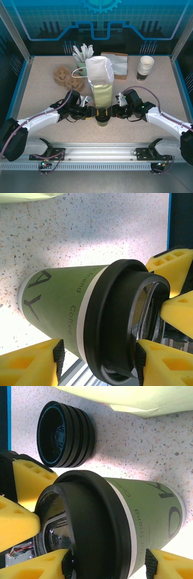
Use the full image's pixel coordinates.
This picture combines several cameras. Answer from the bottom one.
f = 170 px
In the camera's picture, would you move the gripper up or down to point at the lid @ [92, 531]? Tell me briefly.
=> Should be up.
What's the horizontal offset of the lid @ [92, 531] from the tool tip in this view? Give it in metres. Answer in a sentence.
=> That's 0.008 meters left.
